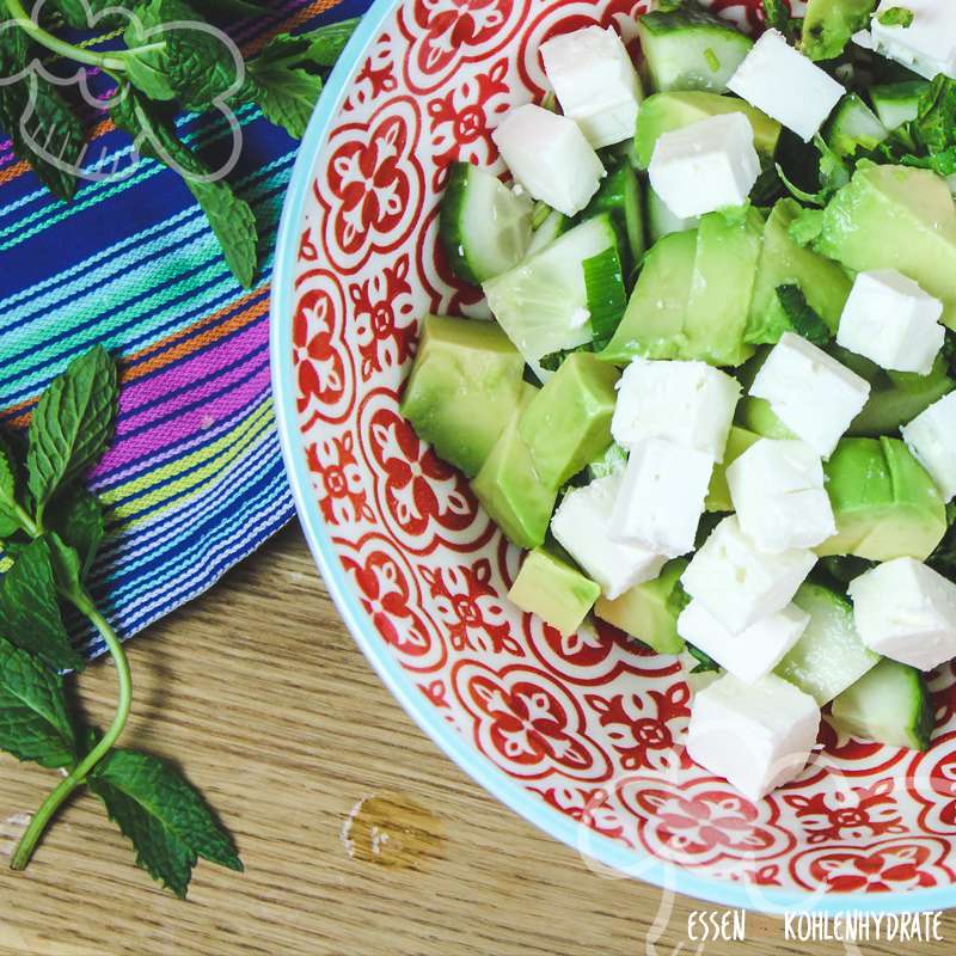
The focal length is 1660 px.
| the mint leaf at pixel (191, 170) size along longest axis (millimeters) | 36 |
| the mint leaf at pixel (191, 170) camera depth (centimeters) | 28 |
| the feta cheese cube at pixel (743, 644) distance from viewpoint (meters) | 0.26 |
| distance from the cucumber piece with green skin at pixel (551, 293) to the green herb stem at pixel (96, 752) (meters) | 0.12 |
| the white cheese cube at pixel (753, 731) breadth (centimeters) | 2 |
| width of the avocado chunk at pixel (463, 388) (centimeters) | 2 |
